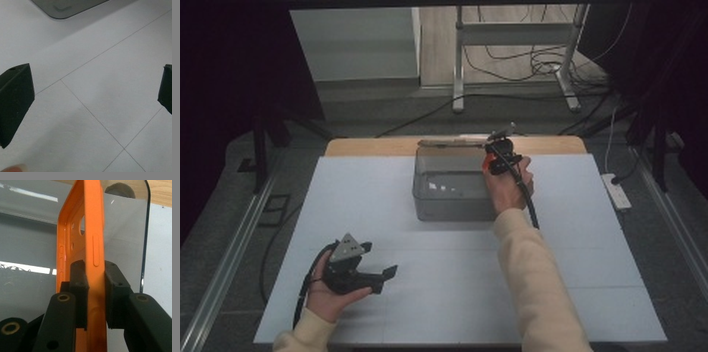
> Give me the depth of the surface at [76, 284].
roughly 8 cm
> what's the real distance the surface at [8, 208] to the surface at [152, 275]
roughly 19 cm
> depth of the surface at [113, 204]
roughly 20 cm
